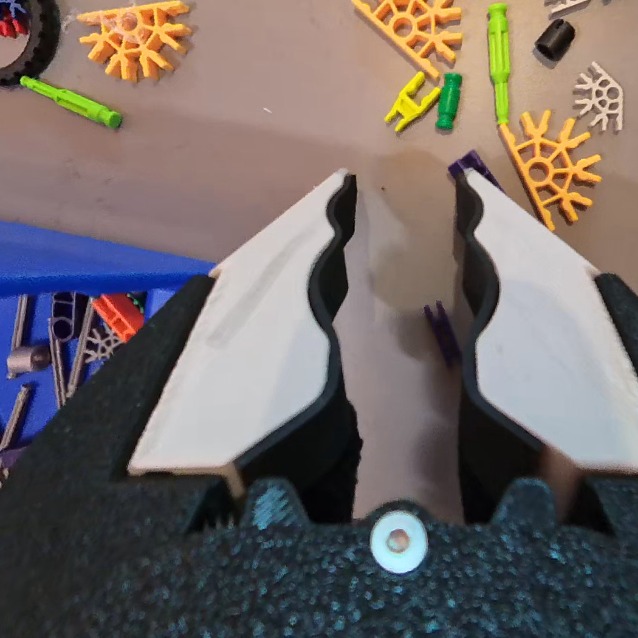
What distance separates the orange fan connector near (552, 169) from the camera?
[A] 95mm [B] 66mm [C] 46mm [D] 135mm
D

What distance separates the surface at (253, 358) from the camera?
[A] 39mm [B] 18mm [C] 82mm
C

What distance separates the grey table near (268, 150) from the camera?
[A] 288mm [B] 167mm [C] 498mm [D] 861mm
B

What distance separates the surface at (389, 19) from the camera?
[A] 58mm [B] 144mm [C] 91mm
B

